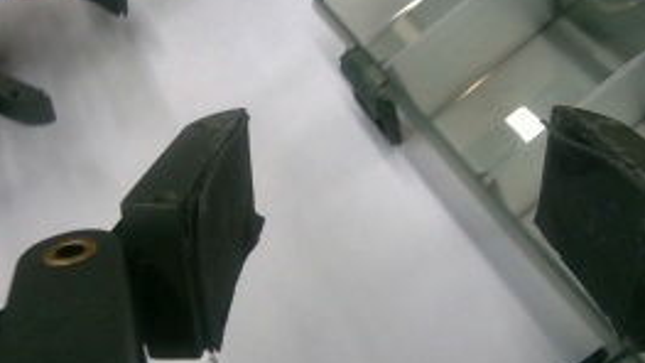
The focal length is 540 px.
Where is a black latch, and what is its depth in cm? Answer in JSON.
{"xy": [374, 99], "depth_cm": 17.2}
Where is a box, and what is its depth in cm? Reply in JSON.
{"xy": [580, 72], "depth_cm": 18.1}
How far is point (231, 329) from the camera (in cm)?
19.3
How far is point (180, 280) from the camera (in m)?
0.072
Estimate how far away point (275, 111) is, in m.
0.224
